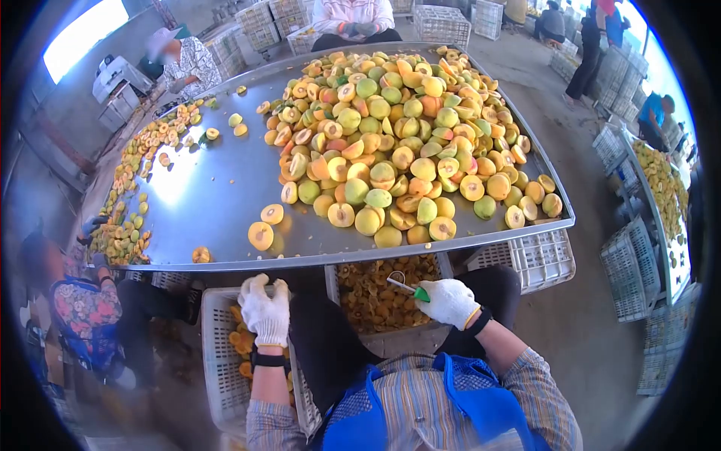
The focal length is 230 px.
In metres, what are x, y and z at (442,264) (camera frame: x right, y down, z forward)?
(0.263, 0.120, 0.639)

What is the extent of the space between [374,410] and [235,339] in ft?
2.345

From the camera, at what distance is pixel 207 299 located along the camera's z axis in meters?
0.677

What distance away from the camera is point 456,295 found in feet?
1.265

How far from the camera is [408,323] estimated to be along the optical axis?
623 millimetres

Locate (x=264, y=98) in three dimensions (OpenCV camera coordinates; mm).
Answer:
(-408, -574, 888)

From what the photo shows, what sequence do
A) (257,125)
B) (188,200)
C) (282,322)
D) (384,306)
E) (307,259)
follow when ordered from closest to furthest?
(282,322) < (307,259) < (384,306) < (188,200) < (257,125)

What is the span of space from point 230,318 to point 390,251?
709 millimetres

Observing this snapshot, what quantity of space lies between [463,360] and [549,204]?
1.572 feet

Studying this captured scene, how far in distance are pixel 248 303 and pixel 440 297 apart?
0.359m

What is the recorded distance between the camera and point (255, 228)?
0.544 metres

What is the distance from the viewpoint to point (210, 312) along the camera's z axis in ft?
2.161

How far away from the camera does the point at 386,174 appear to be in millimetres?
534

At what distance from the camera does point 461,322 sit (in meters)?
0.356

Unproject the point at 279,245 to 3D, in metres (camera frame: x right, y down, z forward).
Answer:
(-0.195, 0.058, 0.584)

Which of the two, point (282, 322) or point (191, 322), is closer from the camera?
point (282, 322)

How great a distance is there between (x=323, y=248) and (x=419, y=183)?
28.0 centimetres

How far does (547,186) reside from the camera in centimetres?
49.4

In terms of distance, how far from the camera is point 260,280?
42.7 cm

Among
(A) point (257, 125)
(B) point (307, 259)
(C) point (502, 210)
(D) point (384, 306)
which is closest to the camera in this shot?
(B) point (307, 259)

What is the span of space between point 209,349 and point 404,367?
0.647 meters

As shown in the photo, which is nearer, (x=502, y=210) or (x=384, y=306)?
(x=502, y=210)
